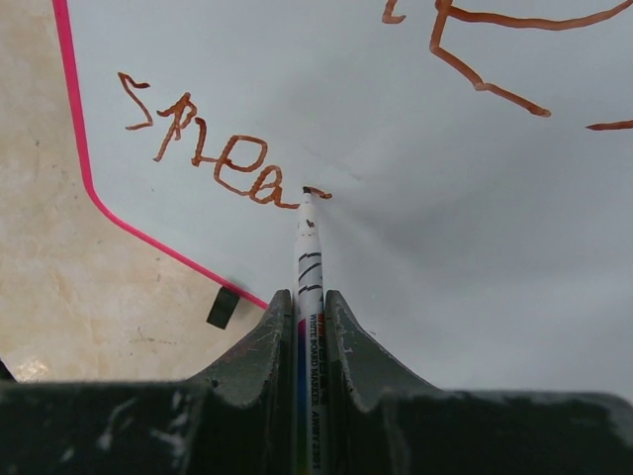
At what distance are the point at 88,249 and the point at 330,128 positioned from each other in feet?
0.701

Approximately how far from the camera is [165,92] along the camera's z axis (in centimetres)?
17.9

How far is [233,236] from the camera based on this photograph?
228 millimetres

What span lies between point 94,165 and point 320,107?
5.82 inches

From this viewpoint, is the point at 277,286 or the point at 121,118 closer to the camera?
the point at 121,118

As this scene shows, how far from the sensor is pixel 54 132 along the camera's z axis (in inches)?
11.38

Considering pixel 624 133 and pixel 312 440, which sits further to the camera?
pixel 624 133

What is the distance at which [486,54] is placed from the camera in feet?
0.395

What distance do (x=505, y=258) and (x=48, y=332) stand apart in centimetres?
29.4

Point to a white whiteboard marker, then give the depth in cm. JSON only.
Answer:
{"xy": [309, 268], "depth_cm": 14.3}

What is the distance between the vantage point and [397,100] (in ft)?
0.461

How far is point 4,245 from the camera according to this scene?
29.3 centimetres

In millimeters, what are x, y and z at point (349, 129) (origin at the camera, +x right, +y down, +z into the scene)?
(12, -39, 155)

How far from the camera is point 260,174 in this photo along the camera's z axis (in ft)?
0.622

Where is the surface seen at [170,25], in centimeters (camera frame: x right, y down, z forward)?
(-5.3, -7.7, 15.5)

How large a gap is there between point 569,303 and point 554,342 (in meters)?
0.028

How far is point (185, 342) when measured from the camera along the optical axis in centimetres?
29.2
